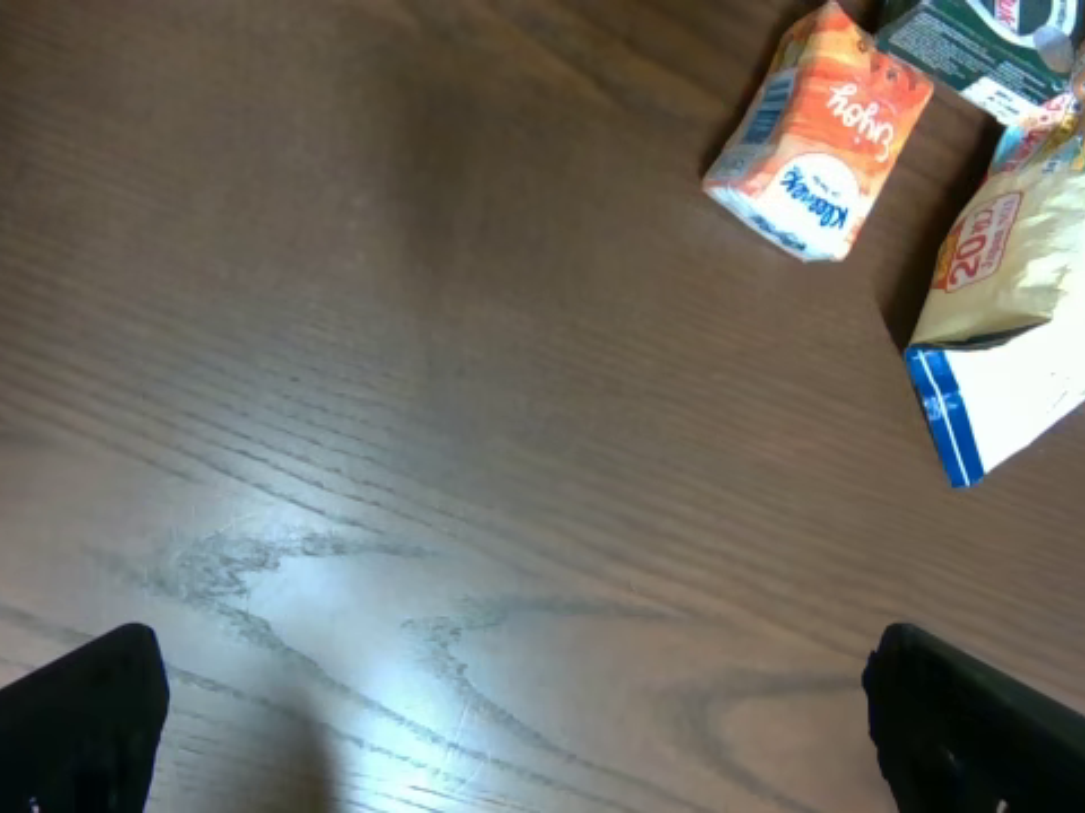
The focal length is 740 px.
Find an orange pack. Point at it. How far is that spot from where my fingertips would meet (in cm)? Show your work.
Where the fingertips would meet: at (501, 668), depth ≈ 9.5 cm
Orange pack: at (799, 172), depth ≈ 24.6 cm
Forward = object depth − fingertip depth = 24.6 − 9.5 = 15.1 cm
Right of the fingertips ≈ 9.9 cm
Down from the fingertips ≈ -11.3 cm
Straight-line distance = √(forward² + right² + down²) = √(15.1² + 9.9² + (-11.3)²) = 21.3 cm
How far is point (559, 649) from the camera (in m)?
0.298
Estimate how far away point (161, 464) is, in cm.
26.4
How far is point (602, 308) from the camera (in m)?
0.279
